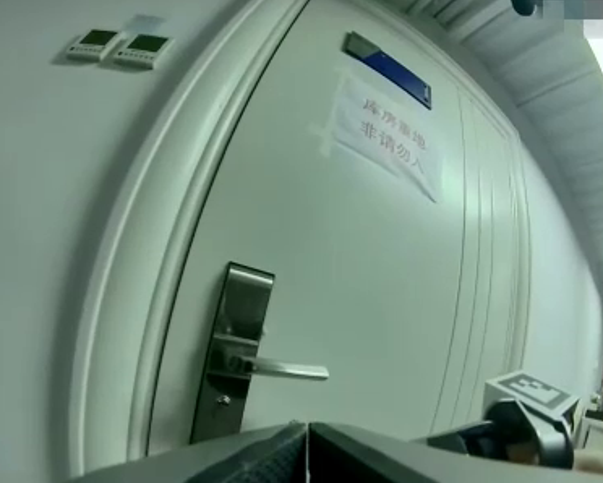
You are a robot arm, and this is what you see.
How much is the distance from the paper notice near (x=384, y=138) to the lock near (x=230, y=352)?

They're about 509 millimeters apart.

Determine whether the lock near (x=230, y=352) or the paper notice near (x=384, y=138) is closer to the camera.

The lock is nearer the lens.

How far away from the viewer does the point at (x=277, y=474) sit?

Around 49 millimeters.

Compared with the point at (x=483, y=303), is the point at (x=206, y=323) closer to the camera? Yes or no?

Yes.

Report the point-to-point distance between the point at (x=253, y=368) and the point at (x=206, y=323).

94 millimeters or so.

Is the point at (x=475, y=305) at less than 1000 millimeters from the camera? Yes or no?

Yes.

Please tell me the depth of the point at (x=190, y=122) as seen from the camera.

Estimated at 354 millimeters.

